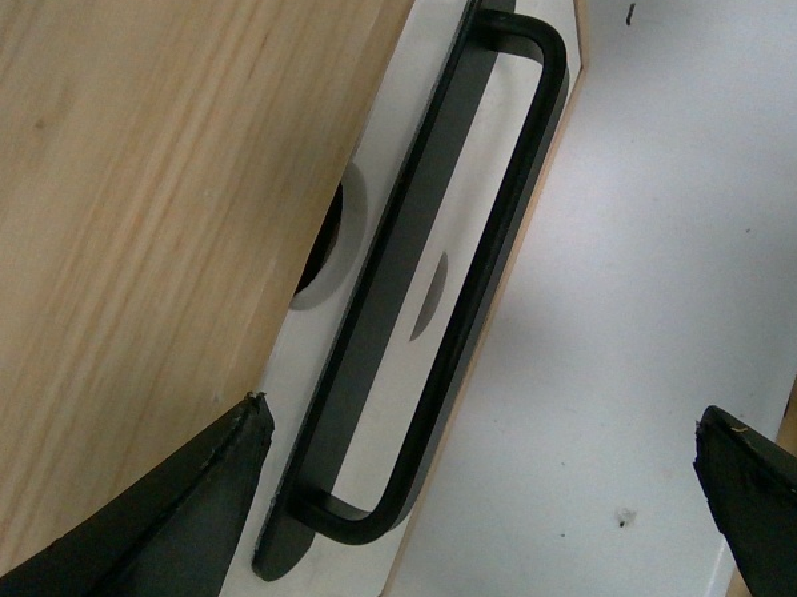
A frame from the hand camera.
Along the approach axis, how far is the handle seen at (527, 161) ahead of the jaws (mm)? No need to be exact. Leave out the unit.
77
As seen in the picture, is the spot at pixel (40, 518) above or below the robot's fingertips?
below
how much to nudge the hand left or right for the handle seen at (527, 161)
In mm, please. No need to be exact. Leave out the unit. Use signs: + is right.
21
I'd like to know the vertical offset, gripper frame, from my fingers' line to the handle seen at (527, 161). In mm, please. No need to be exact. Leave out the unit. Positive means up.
23
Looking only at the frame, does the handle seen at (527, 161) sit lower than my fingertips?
no
